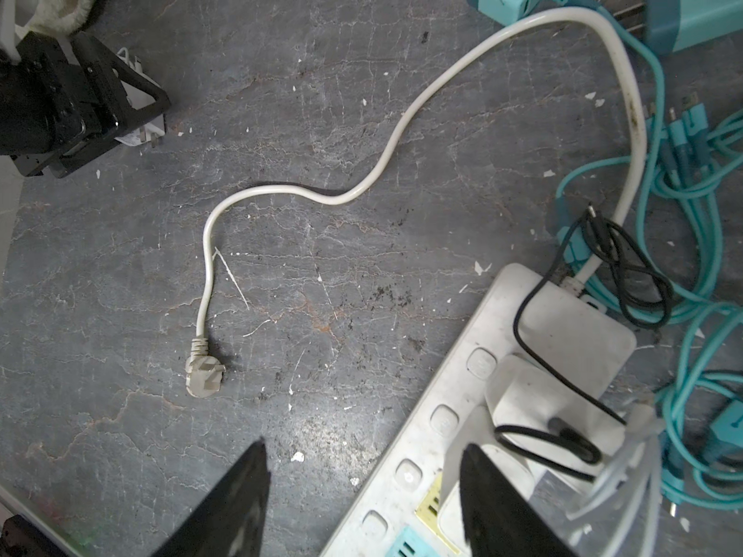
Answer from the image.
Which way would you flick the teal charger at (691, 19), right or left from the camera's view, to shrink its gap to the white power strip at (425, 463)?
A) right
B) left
B)
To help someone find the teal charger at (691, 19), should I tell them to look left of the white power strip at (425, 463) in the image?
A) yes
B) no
B)
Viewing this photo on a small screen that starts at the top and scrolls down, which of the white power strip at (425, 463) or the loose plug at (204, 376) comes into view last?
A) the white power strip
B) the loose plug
A)
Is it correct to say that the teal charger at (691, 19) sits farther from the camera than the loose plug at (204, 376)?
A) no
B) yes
A)
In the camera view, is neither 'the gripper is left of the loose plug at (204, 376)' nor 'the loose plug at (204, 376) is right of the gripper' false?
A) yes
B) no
B)
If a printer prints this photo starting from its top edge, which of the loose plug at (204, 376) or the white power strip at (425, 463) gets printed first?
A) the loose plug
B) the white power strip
A)
